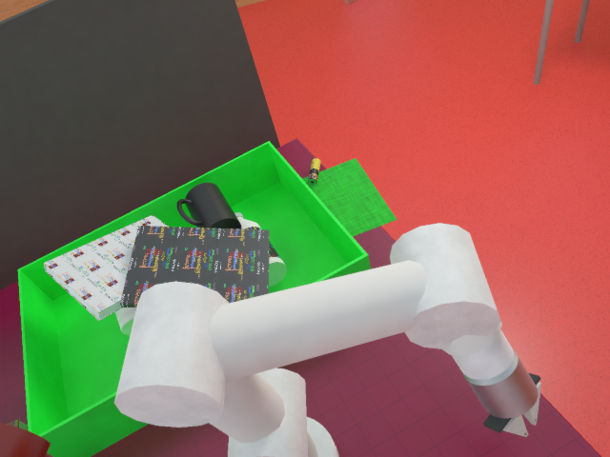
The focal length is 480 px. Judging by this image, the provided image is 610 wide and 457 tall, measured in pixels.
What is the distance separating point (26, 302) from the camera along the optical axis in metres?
0.902

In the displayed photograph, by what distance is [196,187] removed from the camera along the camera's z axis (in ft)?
3.170

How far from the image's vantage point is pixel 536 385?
0.604m

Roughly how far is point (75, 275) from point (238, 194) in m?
0.419

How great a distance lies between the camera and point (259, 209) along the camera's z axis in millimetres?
1090

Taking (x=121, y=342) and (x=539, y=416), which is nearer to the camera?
(x=539, y=416)

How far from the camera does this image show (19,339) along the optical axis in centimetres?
98.4

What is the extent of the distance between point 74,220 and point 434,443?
43.51 inches

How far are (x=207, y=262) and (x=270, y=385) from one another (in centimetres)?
34.2

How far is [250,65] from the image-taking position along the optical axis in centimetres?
129.9

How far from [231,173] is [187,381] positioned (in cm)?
71.6

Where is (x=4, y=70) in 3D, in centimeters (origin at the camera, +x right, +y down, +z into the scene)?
(-67.6, -35.5, 102.0)

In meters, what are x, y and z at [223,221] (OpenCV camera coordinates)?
(-0.158, -0.014, 0.912)

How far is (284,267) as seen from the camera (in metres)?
0.920

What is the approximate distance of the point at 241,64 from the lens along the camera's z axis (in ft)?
4.216

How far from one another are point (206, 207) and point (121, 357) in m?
0.335

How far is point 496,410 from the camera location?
1.886ft

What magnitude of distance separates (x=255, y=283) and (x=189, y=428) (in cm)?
26.6

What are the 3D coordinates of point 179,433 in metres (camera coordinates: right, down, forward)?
(-0.209, 0.342, 0.780)
